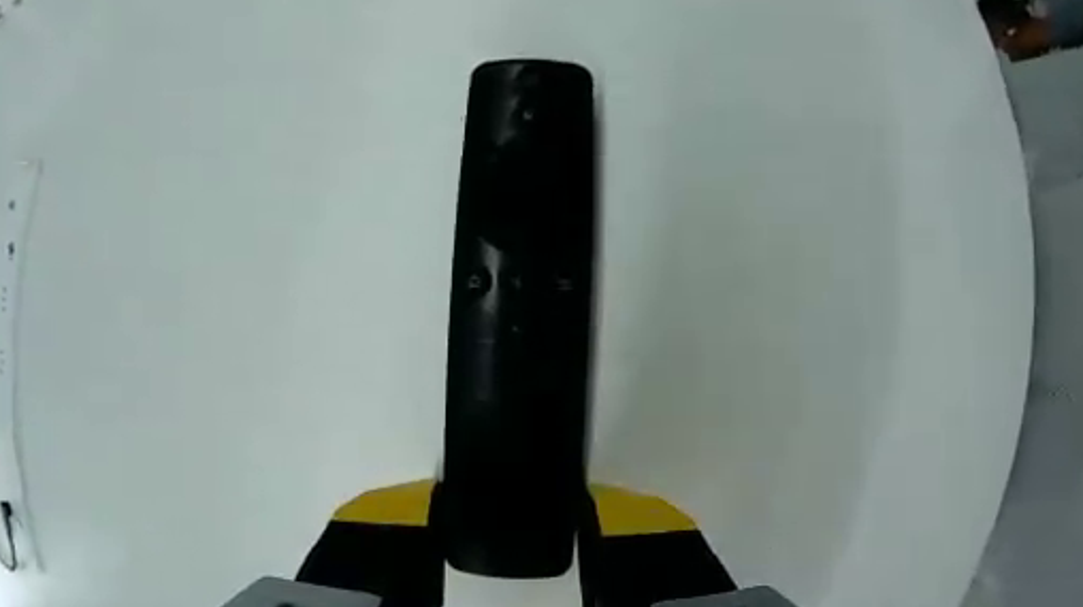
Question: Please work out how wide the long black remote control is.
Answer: 36 millimeters

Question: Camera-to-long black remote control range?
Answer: 105 millimeters

